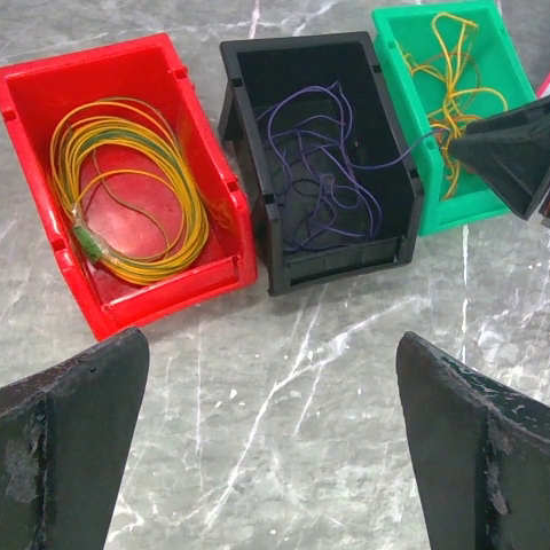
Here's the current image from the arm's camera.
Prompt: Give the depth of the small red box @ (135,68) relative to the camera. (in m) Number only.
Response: 0.347

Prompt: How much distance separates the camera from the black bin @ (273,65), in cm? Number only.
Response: 37.6

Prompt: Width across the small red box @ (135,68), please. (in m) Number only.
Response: 0.119

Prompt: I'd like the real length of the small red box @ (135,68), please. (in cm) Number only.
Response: 18.4

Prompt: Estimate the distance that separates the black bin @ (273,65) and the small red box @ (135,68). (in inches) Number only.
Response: 4.0

